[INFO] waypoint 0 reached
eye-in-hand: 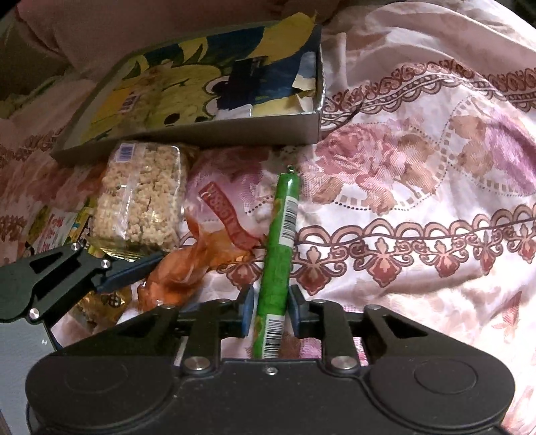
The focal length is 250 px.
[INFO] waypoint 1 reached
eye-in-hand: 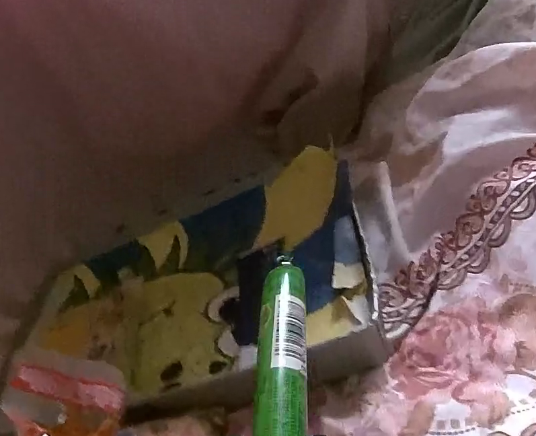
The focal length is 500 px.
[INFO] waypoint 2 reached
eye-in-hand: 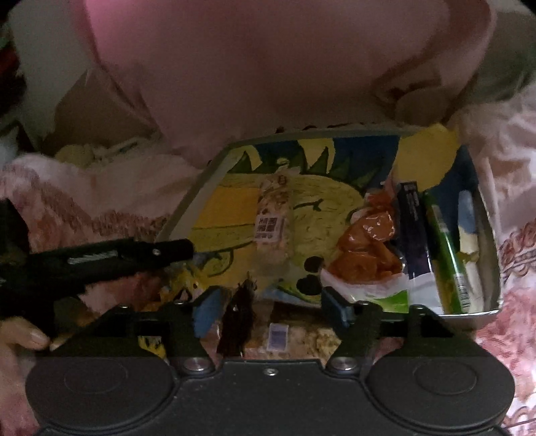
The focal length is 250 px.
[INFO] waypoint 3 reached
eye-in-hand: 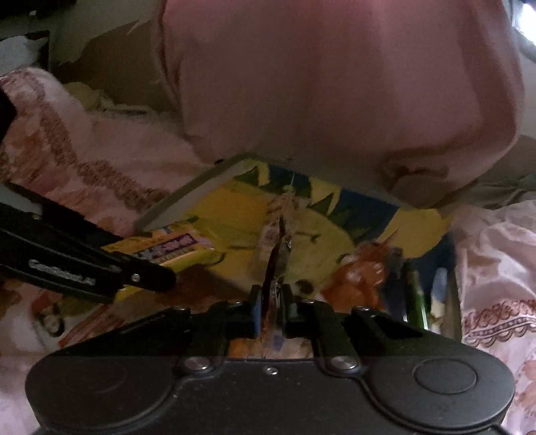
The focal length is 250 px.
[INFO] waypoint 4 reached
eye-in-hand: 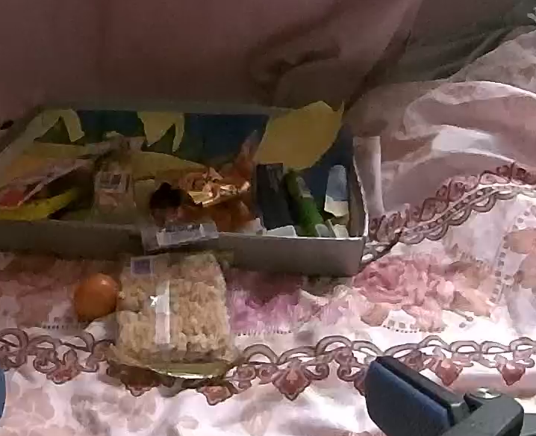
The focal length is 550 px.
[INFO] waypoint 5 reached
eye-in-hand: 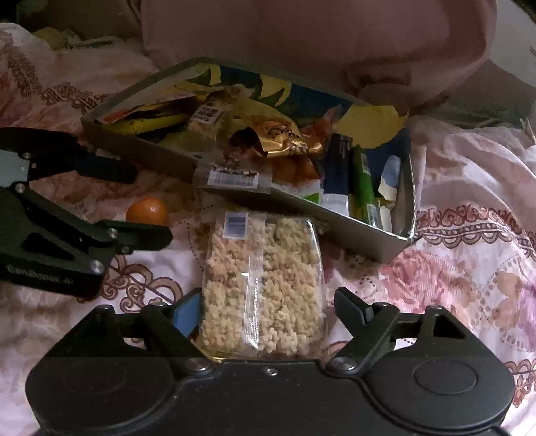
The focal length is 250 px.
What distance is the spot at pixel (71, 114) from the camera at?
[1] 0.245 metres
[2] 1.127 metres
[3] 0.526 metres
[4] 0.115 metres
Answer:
[1]
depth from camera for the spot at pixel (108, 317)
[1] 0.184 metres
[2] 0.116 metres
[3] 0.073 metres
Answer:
[3]
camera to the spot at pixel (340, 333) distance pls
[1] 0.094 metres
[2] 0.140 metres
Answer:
[2]
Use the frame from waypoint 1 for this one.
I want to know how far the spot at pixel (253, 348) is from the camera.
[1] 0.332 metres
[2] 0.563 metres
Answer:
[1]
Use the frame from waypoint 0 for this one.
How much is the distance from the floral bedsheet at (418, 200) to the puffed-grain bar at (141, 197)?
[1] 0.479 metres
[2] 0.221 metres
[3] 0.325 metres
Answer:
[2]
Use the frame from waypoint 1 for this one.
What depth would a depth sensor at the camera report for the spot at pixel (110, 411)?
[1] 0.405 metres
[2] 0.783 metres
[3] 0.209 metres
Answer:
[3]
